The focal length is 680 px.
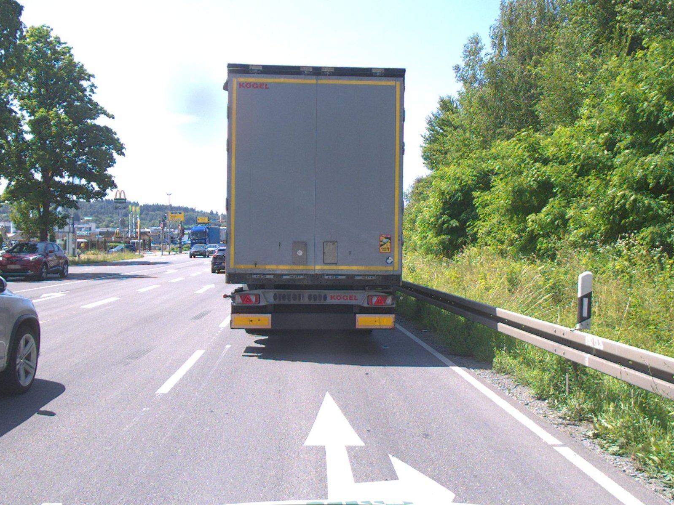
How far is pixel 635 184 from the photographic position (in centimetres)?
1516

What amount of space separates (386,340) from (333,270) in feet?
7.72

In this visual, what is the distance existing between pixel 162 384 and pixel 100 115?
50207 mm

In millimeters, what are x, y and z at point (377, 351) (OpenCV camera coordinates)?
(603, 1401, 10150)

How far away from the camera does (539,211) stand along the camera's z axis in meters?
21.6

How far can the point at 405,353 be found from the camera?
10.1 meters

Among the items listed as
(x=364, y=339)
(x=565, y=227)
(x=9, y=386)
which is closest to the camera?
(x=9, y=386)

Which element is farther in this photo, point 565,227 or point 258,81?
point 565,227

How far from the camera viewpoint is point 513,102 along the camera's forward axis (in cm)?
3700

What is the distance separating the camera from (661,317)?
10.7 m

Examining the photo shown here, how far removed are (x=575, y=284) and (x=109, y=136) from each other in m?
47.6

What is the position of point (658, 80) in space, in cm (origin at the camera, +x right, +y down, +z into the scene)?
(690, -352, 1473)

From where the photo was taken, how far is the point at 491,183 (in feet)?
86.4

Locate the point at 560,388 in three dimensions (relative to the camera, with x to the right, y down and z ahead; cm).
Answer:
(239, 139, 735)

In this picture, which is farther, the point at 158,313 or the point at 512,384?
the point at 158,313

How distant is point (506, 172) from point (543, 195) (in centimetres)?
150

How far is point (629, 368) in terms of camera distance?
19.0 feet

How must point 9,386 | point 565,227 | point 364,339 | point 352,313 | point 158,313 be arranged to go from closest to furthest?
point 9,386 → point 352,313 → point 364,339 → point 158,313 → point 565,227

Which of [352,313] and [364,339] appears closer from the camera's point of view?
[352,313]

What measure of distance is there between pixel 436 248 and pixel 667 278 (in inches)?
663

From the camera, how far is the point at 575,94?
23052 mm

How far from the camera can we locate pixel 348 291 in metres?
11.7

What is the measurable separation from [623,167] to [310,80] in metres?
8.01
